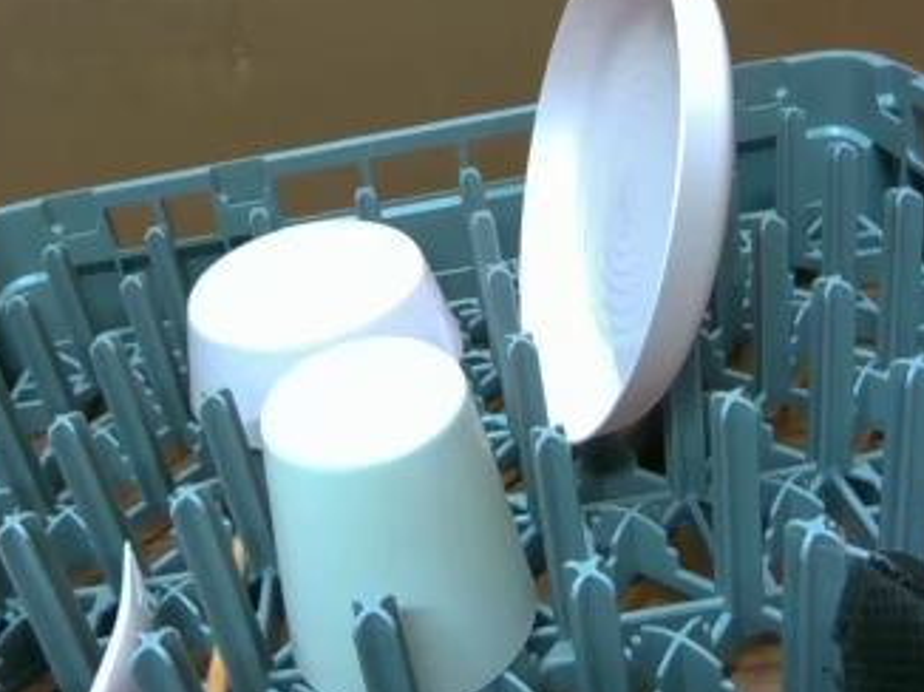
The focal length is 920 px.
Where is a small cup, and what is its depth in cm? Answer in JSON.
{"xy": [378, 463], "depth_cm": 22.6}
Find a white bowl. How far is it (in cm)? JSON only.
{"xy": [630, 160], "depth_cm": 35.3}
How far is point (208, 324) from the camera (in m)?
0.35
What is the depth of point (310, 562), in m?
0.24
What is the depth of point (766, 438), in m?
0.34
